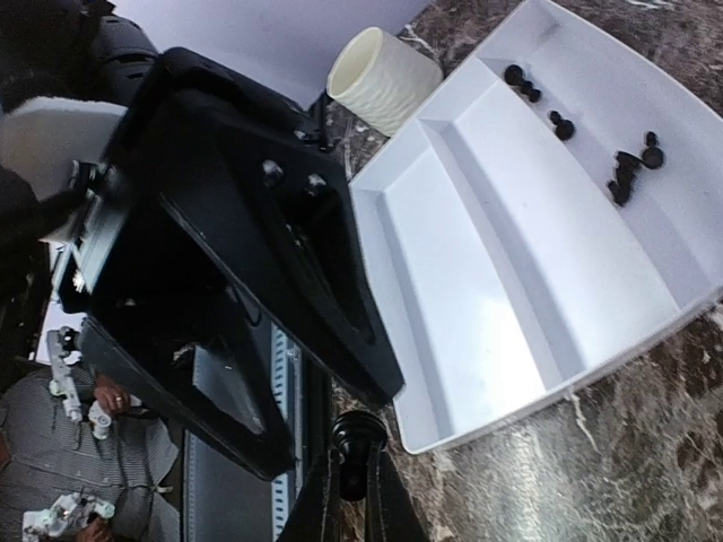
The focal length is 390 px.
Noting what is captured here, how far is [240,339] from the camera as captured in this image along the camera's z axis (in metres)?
0.14

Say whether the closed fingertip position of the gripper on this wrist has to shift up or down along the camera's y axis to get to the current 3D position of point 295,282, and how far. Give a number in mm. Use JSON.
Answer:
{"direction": "up", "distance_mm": 50}

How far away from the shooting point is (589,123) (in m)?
0.22

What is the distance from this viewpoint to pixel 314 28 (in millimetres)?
513

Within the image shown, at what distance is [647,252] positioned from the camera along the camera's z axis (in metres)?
0.17

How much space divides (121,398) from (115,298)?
0.98m

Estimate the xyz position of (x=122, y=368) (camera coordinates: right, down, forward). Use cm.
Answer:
(-6.8, 2.9, 10.0)

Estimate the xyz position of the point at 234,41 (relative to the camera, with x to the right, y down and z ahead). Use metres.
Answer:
(-0.183, -0.363, 0.518)

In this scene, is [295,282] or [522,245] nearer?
[295,282]

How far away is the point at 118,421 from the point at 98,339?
107.9cm

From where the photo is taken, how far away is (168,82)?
0.08 meters

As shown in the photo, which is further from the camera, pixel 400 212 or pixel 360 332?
pixel 400 212

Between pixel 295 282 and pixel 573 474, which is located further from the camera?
pixel 573 474

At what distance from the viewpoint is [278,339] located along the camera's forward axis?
48.9 cm

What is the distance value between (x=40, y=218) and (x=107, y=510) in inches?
45.60

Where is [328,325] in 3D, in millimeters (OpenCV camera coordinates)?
(-5, 12, 85)

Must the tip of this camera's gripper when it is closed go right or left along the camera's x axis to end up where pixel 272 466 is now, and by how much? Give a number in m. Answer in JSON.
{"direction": "left", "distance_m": 0.024}

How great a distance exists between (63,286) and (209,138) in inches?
3.46

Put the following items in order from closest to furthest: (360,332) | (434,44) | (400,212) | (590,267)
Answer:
1. (360,332)
2. (590,267)
3. (400,212)
4. (434,44)

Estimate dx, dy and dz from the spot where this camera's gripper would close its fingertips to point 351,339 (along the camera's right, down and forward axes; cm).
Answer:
(0.0, -3.6, -0.4)

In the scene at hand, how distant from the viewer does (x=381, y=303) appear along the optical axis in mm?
309

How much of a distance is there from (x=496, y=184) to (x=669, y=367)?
0.18 m

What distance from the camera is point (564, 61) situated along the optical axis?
9.70 inches

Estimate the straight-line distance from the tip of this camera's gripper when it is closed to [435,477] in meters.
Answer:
0.19

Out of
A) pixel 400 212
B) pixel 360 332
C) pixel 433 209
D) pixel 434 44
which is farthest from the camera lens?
pixel 434 44

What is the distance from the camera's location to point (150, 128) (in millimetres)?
82

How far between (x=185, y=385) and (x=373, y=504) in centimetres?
6.5
